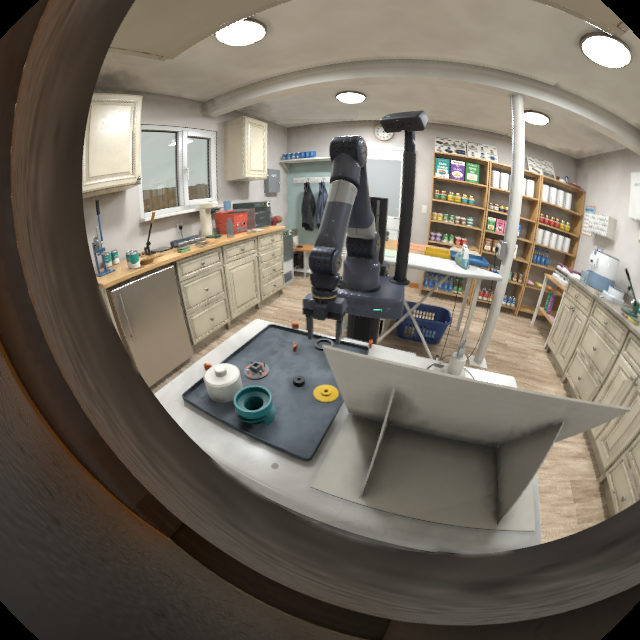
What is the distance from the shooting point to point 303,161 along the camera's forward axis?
3437 mm

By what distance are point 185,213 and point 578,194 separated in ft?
16.30

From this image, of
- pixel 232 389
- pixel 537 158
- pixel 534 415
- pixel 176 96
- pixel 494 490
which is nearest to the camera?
pixel 534 415

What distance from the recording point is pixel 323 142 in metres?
3.27

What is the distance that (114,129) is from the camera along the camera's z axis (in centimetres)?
103.6

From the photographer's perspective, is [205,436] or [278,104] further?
[278,104]

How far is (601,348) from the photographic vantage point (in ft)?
3.60

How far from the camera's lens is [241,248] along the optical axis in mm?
2380

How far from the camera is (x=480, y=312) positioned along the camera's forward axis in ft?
9.81

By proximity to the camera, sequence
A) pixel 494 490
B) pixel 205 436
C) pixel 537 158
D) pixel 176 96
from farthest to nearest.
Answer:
pixel 537 158, pixel 176 96, pixel 205 436, pixel 494 490

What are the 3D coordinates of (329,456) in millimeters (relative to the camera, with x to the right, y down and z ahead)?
(17, 248, 422)

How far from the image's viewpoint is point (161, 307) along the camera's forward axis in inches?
64.84

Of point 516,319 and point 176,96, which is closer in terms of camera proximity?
point 176,96

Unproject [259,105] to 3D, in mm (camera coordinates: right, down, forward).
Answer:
(-726, -2574, 2261)

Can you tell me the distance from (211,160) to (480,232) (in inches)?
134.16

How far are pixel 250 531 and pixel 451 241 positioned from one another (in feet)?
11.69

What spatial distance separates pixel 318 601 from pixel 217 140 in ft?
12.48

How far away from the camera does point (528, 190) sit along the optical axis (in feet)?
7.19

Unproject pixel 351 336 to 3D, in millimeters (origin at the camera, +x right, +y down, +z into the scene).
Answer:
(163, 85, 1315)

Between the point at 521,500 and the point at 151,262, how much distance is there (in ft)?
7.02

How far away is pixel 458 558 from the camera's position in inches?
0.40

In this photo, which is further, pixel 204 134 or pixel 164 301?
pixel 204 134

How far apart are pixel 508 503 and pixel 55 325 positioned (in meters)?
0.52
